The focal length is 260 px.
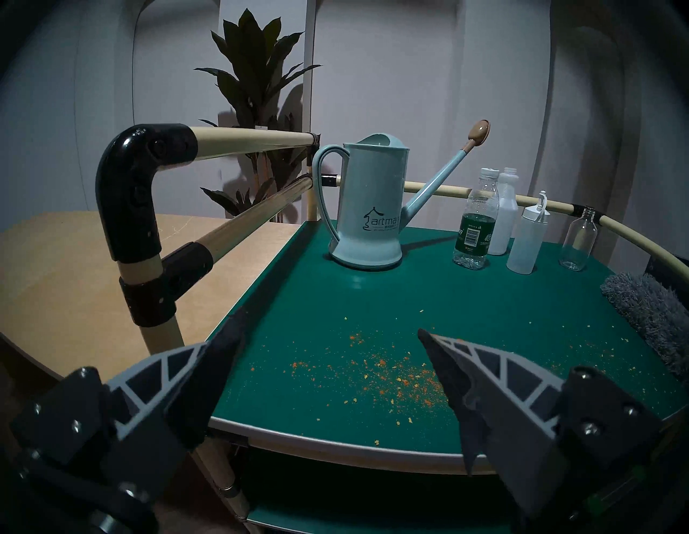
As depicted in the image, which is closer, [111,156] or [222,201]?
[111,156]

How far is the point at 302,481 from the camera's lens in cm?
40.4

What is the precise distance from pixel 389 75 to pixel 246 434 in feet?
5.708

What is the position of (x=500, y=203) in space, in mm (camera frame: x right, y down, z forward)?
(346, -133, 530)

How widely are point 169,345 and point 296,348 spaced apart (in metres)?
0.132

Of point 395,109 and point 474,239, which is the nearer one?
point 474,239

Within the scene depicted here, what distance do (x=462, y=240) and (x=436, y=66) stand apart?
1409mm

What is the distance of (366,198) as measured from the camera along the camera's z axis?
0.423 m

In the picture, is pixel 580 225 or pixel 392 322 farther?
pixel 580 225

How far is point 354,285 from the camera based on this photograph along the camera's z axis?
416mm

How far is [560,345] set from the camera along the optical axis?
0.300m

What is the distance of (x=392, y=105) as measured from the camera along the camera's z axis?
4.748 ft

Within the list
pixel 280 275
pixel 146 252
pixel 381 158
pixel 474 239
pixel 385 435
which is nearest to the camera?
pixel 146 252

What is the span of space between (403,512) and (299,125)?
1569 mm

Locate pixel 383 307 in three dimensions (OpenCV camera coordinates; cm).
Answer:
(6.2, 5.9, 36.5)

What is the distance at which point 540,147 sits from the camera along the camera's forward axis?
4.747ft

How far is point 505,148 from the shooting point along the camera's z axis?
1310 millimetres

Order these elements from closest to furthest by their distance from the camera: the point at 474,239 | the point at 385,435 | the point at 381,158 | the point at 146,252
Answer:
the point at 146,252
the point at 385,435
the point at 381,158
the point at 474,239

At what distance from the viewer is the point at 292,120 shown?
1337mm

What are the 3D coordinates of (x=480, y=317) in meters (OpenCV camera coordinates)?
(0.198, 0.073, 0.353)

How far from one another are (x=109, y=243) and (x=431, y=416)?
275 mm

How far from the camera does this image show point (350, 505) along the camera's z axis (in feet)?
1.207

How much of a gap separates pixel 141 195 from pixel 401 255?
43.2 centimetres
